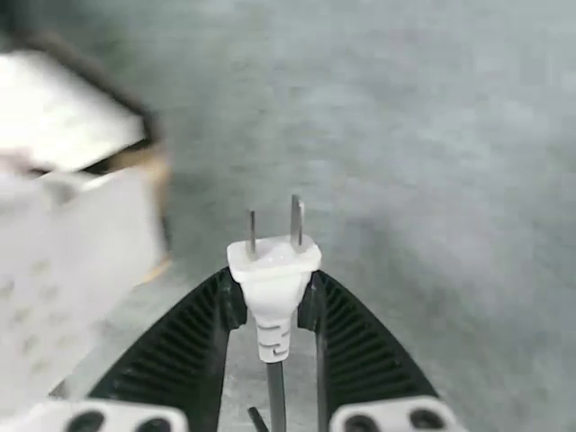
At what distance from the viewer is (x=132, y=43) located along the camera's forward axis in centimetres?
15.9

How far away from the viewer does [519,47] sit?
0.130 m

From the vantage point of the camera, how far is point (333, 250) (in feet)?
0.583

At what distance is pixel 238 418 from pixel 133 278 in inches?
5.62

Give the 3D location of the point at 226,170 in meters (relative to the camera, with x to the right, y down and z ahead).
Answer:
(-0.030, -0.020, 0.173)

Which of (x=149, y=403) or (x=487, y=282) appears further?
(x=487, y=282)

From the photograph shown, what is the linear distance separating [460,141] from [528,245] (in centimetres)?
5.0

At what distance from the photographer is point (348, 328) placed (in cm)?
10.1

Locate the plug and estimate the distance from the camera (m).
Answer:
[273, 258], 0.120 m

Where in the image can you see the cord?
(274,395)

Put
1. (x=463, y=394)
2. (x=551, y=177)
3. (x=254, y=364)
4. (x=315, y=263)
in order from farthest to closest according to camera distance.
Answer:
1. (x=254, y=364)
2. (x=463, y=394)
3. (x=551, y=177)
4. (x=315, y=263)

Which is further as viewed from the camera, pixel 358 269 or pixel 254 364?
pixel 254 364

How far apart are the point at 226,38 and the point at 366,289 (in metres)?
0.119

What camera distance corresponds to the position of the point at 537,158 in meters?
0.143

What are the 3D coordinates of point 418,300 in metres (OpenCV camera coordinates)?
(0.053, 0.037, 0.179)

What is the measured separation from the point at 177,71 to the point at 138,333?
15.1 cm

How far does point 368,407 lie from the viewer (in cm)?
7.6

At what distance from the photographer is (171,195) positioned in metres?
0.186

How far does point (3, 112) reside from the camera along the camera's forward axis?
0.537 feet
